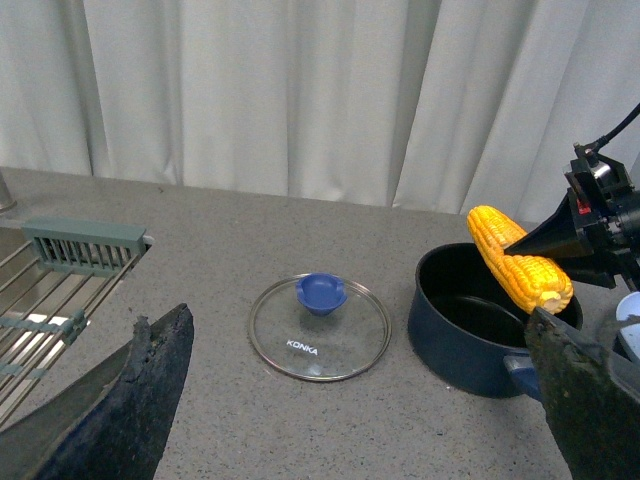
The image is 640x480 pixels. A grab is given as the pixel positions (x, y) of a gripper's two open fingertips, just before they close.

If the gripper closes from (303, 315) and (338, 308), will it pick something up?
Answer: No

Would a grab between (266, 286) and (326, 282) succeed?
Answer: No

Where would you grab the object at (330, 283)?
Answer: [[286, 306], [353, 311]]

